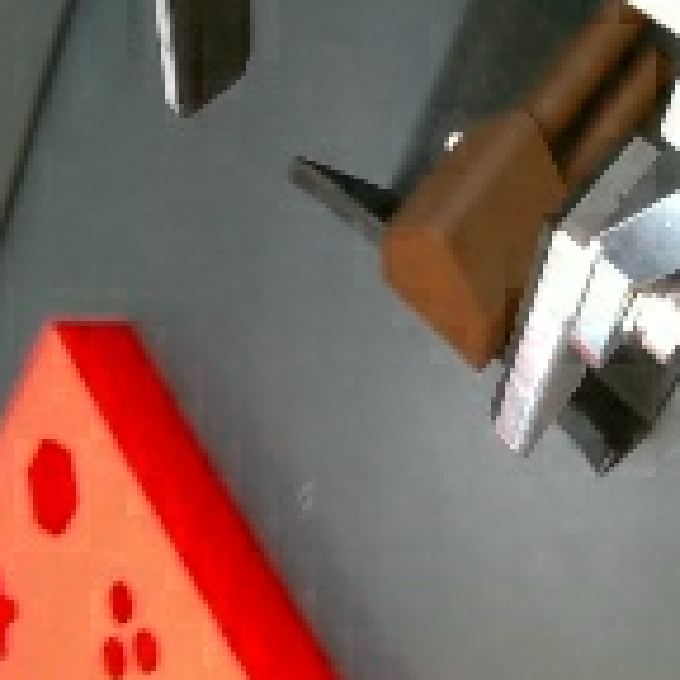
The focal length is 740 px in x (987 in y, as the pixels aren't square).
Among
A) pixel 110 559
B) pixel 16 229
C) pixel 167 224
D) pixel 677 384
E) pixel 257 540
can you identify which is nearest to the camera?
pixel 677 384

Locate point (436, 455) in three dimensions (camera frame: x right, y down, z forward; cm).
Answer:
(3.9, 3.5, 29.9)

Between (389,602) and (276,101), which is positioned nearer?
(389,602)

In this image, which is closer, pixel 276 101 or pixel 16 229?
pixel 276 101

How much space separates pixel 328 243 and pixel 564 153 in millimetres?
109

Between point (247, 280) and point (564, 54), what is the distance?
16.8cm

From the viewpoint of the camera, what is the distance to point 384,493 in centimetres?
31.0

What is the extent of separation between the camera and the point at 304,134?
0.329 metres

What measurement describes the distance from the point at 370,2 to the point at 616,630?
20.8cm

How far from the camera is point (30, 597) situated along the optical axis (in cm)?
34.9

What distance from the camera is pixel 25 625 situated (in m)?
0.350

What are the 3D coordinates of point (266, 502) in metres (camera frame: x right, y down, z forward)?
(-0.034, 0.057, 0.340)

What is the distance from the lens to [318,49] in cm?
32.5

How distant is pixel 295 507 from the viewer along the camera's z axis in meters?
0.333

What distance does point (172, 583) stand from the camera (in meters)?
0.304

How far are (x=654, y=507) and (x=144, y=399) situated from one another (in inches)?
8.80

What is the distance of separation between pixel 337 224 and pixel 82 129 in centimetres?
16.7

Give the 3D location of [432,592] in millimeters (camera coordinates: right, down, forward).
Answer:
(37, 77, 300)

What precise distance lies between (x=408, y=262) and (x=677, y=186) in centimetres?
12.0

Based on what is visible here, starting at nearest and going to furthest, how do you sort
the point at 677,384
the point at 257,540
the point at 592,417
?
the point at 592,417 → the point at 677,384 → the point at 257,540

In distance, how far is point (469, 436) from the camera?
292mm

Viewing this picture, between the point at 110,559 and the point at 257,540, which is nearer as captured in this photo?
the point at 110,559

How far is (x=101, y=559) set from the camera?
0.324 meters
